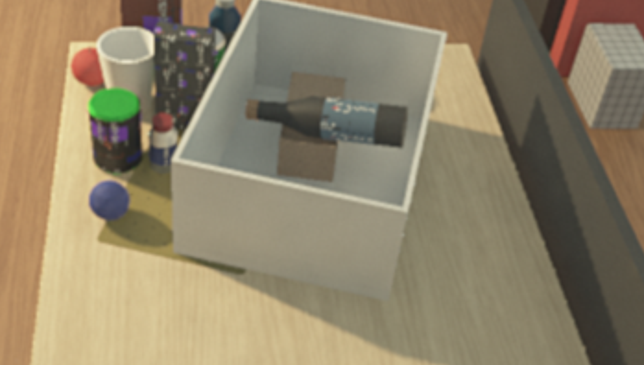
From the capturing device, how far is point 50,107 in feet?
8.12

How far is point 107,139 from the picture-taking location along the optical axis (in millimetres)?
1364

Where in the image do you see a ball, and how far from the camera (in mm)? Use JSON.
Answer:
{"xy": [109, 200], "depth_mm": 1308}

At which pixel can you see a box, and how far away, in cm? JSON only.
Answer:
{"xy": [183, 69], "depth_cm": 141.8}

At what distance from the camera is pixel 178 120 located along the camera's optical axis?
1487mm

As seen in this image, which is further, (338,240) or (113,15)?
(113,15)

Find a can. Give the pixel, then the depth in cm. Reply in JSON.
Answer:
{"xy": [115, 129], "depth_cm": 135.2}

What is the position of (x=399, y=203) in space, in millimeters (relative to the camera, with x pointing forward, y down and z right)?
(1420, 31, 114)

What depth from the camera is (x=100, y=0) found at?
2847 mm

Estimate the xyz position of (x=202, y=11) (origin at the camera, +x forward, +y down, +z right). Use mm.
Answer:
(2852, -508, -356)

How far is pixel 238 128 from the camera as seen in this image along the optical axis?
4.957ft

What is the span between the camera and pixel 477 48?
2.84m

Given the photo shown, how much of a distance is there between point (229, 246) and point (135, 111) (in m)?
0.24

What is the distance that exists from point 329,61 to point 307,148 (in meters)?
0.20

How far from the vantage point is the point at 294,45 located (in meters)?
1.53

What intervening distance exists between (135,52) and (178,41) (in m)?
0.15

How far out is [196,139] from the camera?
127.8 centimetres

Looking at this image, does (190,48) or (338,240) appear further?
(190,48)

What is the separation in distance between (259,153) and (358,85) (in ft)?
0.69

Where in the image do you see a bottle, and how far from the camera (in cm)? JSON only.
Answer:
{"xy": [336, 118], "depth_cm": 135.0}
